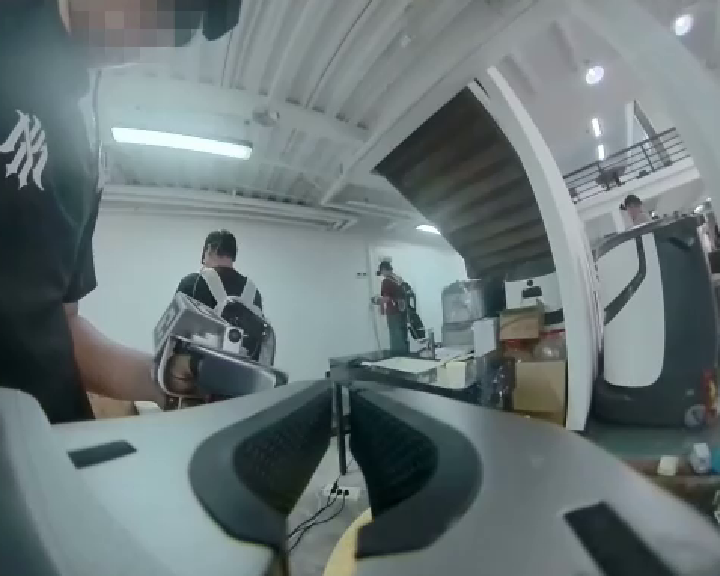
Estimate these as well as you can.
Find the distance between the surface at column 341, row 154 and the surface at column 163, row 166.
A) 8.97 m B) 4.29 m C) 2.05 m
C)

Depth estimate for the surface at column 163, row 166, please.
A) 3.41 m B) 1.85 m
B)

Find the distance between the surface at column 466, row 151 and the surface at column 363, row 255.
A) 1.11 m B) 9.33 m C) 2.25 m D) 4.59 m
C)

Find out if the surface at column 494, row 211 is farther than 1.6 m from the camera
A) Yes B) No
A)

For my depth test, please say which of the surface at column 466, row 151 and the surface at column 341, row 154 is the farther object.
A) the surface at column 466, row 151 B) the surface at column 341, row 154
B)

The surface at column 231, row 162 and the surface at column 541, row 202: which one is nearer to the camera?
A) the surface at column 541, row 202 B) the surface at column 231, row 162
A)

